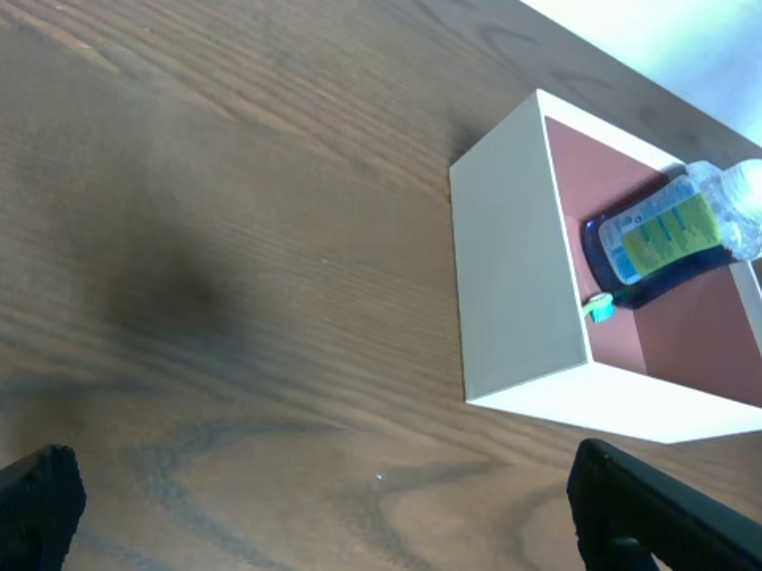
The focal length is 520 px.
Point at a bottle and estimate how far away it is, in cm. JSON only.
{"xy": [692, 229], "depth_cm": 35.5}
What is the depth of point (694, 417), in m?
0.308
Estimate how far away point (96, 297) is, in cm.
25.0
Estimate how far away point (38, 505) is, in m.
0.082
